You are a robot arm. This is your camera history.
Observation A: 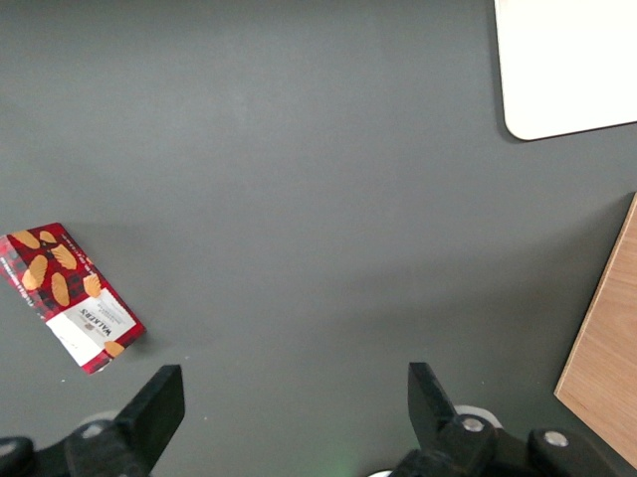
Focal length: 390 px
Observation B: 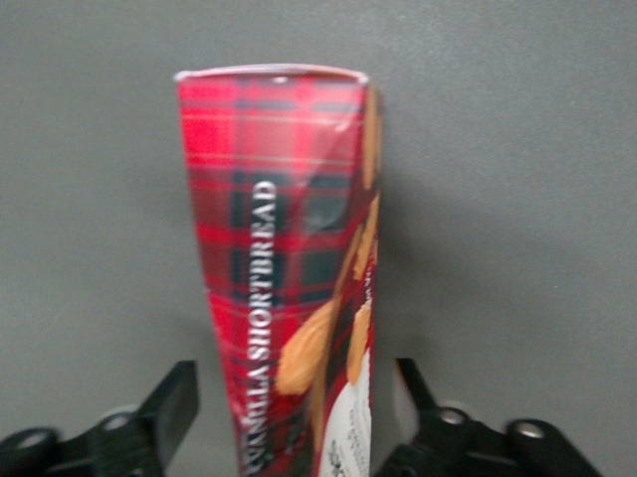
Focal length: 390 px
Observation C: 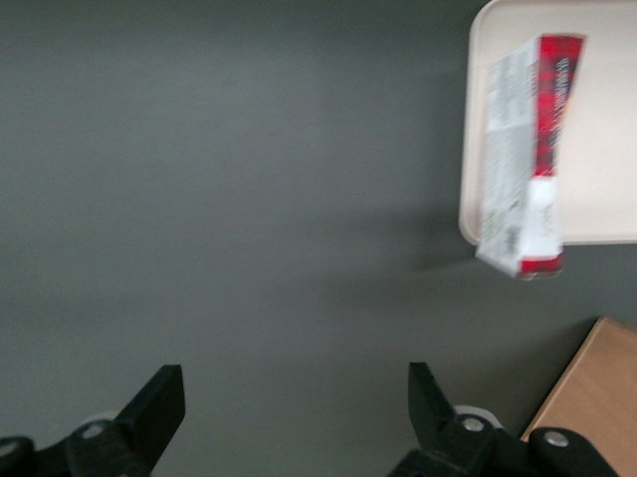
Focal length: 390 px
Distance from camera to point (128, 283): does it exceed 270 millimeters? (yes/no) yes
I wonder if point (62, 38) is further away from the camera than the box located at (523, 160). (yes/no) yes
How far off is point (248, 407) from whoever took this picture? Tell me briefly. Roughly 517 millimeters from the viewpoint.
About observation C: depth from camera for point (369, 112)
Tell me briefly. Roughly 426 millimeters from the viewpoint.
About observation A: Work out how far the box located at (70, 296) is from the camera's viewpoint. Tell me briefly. About 541 millimeters.
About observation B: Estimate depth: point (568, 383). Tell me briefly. About 201 millimeters.
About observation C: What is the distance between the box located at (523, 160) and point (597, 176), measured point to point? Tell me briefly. I get 174 millimeters.
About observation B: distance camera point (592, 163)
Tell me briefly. The camera is 170 millimeters from point (592, 163).
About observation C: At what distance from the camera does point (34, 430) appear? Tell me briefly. Depth: 525 millimeters.
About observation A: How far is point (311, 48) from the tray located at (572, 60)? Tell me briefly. About 374 millimeters.
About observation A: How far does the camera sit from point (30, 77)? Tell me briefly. It's roughly 548 millimeters from the lens.
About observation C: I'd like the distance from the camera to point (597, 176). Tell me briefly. Its depth is about 446 millimeters.
